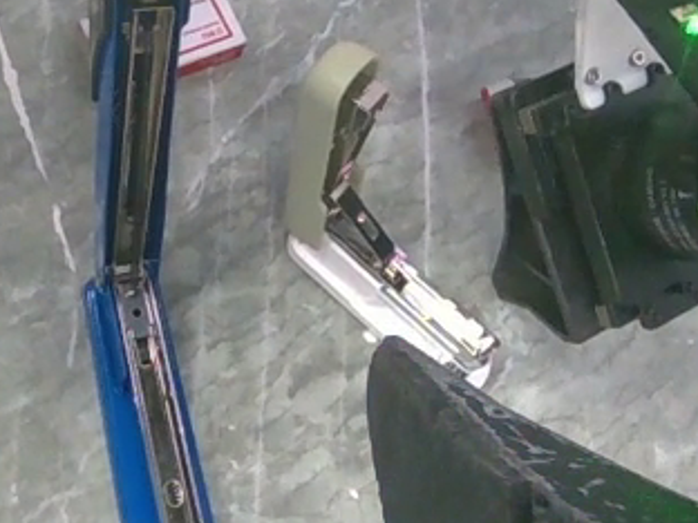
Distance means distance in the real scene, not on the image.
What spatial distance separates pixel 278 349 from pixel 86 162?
118mm

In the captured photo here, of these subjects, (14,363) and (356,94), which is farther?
(14,363)

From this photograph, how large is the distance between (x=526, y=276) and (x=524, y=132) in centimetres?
8.5

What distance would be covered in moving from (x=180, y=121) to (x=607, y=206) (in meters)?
0.188

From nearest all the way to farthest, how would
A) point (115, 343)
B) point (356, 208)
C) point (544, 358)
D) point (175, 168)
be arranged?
point (115, 343) → point (356, 208) → point (175, 168) → point (544, 358)

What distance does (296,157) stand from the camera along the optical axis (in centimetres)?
37.3

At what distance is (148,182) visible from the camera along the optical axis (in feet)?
1.118

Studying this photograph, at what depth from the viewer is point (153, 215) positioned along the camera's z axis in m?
0.356

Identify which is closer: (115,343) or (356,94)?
(356,94)

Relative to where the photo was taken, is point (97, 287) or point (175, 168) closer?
point (97, 287)

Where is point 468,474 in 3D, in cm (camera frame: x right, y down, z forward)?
(1.2, 2.2, 10.2)

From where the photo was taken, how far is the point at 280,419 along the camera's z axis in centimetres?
41.1

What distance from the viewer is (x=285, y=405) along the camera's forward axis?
16.27 inches

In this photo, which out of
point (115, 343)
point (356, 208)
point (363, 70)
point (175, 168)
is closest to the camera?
point (363, 70)

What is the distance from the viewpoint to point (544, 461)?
99mm

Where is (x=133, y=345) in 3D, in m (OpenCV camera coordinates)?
(-0.085, 0.033, 0.369)

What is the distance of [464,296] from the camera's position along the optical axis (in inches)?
18.03

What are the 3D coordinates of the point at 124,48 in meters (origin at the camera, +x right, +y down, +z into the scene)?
(-0.070, -0.067, 0.293)

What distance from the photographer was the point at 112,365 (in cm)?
37.8

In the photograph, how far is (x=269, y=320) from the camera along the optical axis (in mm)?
422

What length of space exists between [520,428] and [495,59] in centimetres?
41.6

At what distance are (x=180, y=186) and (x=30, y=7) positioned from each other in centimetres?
10.9

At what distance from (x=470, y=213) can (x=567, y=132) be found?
0.125 m
